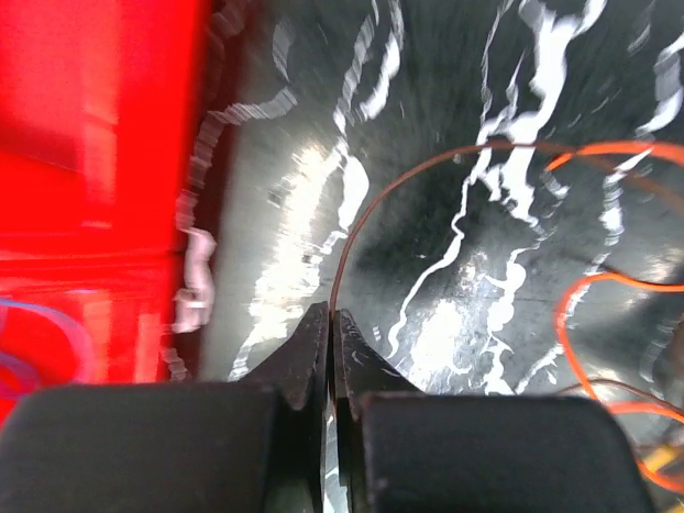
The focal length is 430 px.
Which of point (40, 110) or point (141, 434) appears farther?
point (40, 110)

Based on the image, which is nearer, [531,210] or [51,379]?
[531,210]

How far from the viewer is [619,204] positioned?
148 millimetres

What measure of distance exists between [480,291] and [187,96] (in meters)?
0.128

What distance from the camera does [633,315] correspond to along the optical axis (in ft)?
0.519

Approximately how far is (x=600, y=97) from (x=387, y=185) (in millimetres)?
75

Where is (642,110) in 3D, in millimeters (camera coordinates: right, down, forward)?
(98, -47, 139)

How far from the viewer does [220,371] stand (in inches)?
7.99

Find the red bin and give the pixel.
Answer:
(85, 160)

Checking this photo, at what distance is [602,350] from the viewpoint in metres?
0.164

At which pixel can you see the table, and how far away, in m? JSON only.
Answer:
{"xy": [449, 335], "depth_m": 0.175}

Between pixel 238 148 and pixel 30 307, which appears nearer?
pixel 238 148

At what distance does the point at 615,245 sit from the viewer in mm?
152

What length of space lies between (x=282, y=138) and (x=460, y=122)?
0.066 m

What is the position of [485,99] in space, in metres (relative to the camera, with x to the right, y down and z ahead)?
(0.049, -0.054, 0.147)

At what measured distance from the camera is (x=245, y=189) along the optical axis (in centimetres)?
17.3

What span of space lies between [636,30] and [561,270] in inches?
3.16

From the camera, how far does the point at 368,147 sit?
159mm

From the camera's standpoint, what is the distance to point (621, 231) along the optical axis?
150mm
